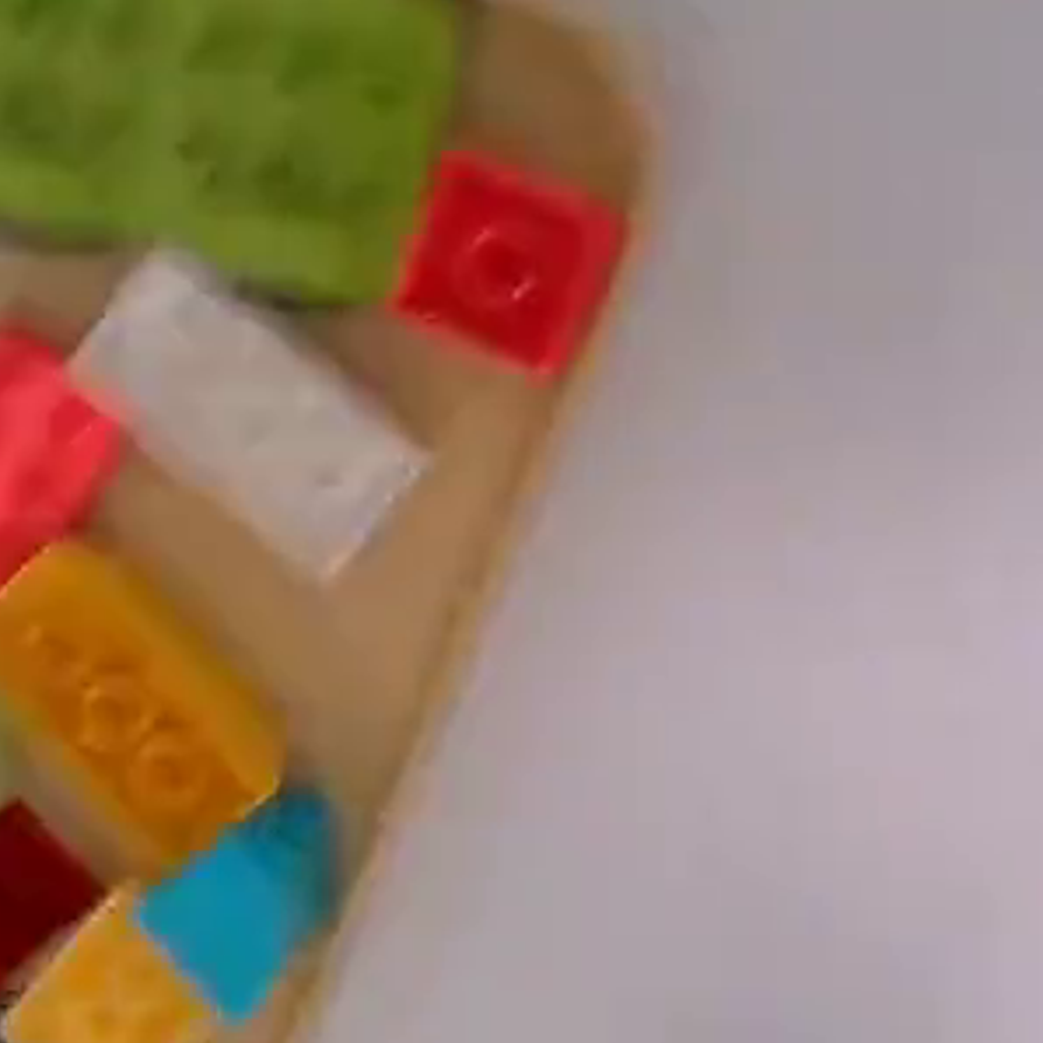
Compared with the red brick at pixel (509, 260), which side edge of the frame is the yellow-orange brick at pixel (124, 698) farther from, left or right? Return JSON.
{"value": "right"}
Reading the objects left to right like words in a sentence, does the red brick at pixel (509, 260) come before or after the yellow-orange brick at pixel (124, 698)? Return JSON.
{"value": "after"}
